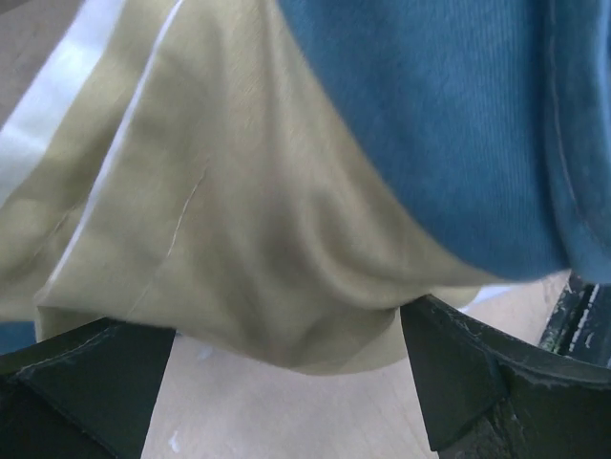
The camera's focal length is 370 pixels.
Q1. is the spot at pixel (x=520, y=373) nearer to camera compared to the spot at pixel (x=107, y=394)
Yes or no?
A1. Yes

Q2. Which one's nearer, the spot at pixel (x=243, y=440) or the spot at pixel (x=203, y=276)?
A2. The spot at pixel (x=203, y=276)

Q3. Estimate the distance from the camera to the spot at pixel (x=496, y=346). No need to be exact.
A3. 3 inches

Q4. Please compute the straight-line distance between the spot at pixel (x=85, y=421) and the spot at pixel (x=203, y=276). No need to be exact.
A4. 2 inches

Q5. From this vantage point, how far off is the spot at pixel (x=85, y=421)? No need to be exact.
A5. 3 inches

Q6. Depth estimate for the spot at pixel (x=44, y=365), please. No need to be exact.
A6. 3 inches

